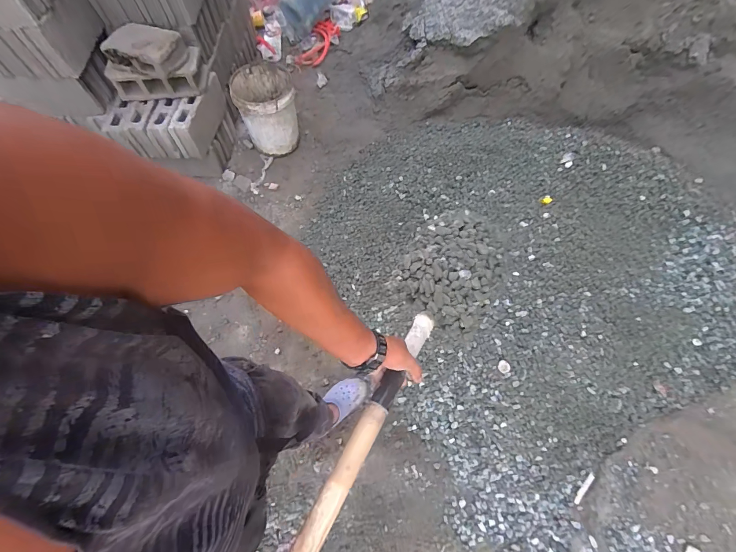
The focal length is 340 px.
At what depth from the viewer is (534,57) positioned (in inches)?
66.05

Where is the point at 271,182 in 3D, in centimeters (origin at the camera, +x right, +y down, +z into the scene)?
(-51.0, -48.8, 176.2)

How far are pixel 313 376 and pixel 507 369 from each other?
0.748 metres

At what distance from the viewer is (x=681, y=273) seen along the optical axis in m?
1.355

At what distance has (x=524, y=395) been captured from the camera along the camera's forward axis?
4.009 ft

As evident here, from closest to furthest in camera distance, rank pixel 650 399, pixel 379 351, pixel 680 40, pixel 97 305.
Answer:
1. pixel 97 305
2. pixel 379 351
3. pixel 650 399
4. pixel 680 40

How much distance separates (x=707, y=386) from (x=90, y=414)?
175.2 cm

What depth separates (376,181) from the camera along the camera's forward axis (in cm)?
161.0

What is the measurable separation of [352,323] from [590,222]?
4.754 feet

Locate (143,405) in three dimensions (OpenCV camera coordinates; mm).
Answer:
(-135, 78, 200)

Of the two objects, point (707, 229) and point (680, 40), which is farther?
point (680, 40)

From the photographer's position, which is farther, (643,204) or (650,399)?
(643,204)

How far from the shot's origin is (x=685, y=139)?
179.0 centimetres

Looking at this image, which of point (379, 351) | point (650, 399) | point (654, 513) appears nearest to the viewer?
point (379, 351)

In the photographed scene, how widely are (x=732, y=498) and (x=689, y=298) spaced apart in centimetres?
64.3

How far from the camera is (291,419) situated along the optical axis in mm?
720

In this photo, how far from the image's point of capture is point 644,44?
1.685 m

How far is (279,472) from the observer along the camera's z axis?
125.5 cm

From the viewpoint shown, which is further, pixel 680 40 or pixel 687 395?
pixel 680 40

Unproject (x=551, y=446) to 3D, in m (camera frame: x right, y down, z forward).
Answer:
(0.645, 0.603, 1.229)

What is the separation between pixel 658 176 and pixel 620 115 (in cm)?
52.2

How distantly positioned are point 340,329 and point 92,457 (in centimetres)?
31.1

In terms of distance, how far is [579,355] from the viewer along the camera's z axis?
1232 mm
